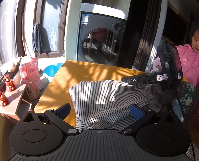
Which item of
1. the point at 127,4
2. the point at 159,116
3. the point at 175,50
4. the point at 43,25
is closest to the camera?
the point at 159,116

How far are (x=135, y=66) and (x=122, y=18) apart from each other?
0.848 meters

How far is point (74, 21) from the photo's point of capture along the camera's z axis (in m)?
0.924

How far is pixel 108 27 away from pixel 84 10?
37.1 cm

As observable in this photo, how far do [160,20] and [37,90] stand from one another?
1.738 meters

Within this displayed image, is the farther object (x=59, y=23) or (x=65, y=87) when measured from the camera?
(x=59, y=23)

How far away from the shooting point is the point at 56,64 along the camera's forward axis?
1102mm

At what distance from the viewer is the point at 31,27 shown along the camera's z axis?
767mm

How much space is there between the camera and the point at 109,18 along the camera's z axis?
96.9cm

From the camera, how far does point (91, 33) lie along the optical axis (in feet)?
3.413

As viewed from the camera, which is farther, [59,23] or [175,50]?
[59,23]

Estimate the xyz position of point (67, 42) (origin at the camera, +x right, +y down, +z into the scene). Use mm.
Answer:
(-418, -504, 1069)

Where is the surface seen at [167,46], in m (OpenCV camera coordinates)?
(0.126, -0.066, 0.131)

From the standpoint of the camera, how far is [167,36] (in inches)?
75.25

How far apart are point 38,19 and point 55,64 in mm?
663

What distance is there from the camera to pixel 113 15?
984 millimetres

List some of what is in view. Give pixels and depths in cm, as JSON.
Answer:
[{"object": "wooden table", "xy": [80, 73], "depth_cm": 34.4}, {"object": "washer", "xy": [102, 41], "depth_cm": 114.1}]

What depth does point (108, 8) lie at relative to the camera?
907 millimetres
